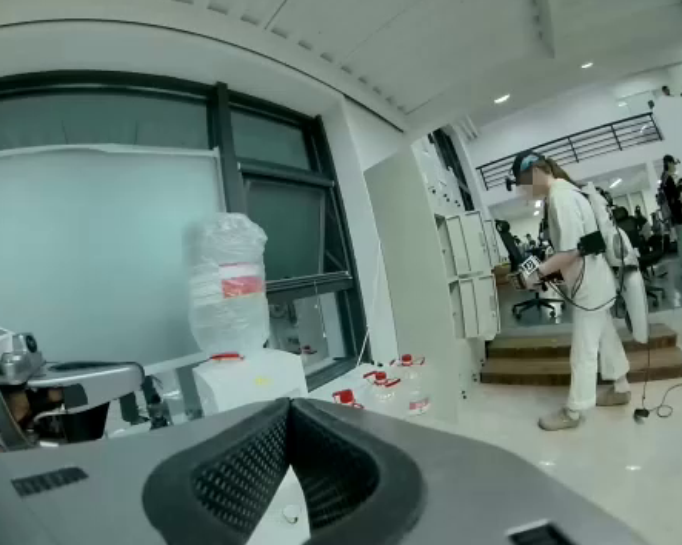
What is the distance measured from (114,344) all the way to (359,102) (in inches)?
113.68

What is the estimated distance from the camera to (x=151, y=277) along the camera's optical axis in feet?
3.176

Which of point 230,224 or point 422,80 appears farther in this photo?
point 422,80

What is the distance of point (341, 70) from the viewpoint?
75.59 inches

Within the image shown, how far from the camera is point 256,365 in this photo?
66.8 centimetres

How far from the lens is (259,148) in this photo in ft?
5.705

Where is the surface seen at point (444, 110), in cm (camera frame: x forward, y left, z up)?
(261.1, -138.6, 203.4)

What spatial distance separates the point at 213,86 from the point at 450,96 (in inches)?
108.00

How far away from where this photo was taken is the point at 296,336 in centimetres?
196.2

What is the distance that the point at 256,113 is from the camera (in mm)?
1712

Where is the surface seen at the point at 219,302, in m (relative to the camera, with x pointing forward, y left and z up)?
(0.638, 0.368, -0.092)

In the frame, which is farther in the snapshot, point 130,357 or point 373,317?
point 373,317

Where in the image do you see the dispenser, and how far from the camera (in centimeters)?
(248, 381), 61.2 centimeters

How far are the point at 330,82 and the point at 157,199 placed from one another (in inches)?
72.20

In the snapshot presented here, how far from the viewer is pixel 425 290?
1.599 m

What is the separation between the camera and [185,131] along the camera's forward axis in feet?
4.103

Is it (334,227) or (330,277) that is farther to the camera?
(334,227)

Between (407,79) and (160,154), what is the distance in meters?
2.659
